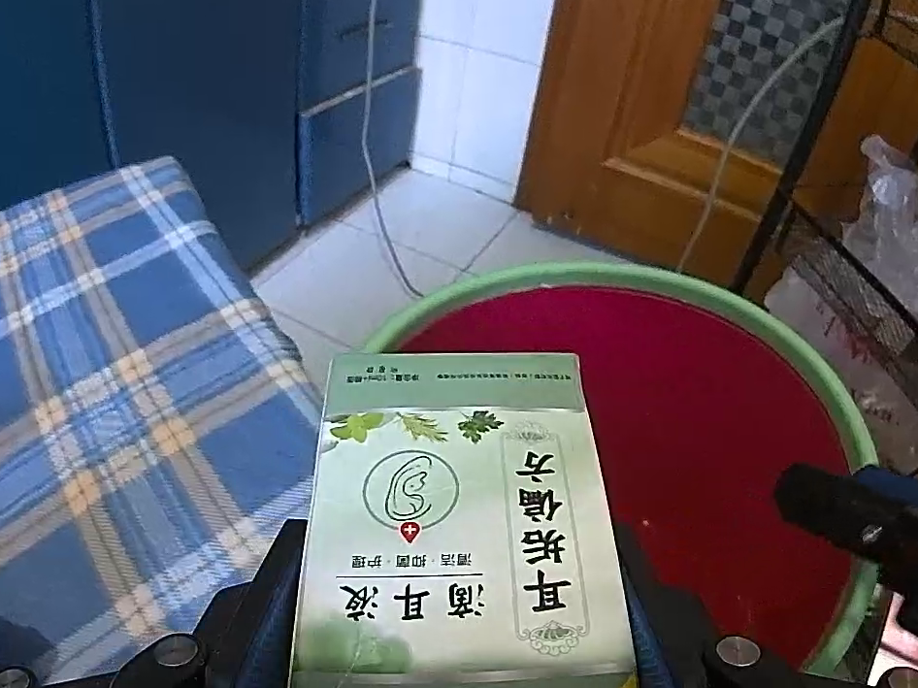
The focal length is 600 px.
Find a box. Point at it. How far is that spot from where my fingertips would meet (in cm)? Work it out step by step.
Where the fingertips would meet: pixel (461, 534), depth ≈ 13.1 cm
Box: pixel (463, 606), depth ≈ 9.1 cm
Forward = object depth - fingertip depth = 9.1 - 13.1 = -4.0 cm
Right of the fingertips ≈ 0.0 cm
Down from the fingertips ≈ 0.1 cm
Total distance = √(forward² + right² + down²) = √((-4.0)² + 0.0² + 0.1²) = 4.0 cm
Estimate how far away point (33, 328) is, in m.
0.208
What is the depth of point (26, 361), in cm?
19.6
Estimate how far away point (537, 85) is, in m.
1.142
